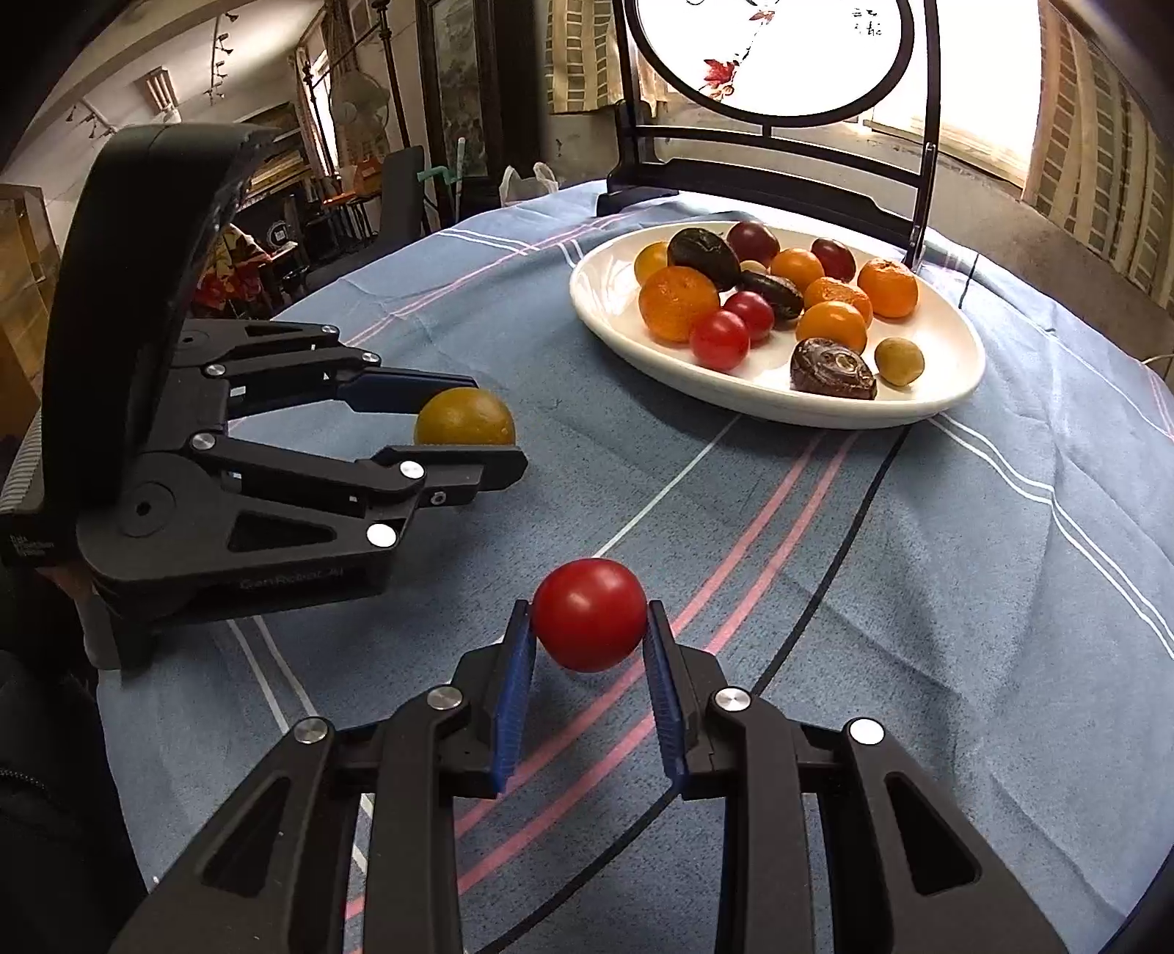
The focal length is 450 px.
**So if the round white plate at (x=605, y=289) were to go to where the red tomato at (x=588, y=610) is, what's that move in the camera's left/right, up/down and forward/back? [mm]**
10 mm to the left / 159 mm down / 158 mm back

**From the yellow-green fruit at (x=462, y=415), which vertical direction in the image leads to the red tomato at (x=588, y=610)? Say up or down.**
Down

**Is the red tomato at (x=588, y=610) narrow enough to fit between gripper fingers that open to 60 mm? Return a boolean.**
True

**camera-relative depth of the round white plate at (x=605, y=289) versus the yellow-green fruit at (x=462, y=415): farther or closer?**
Farther

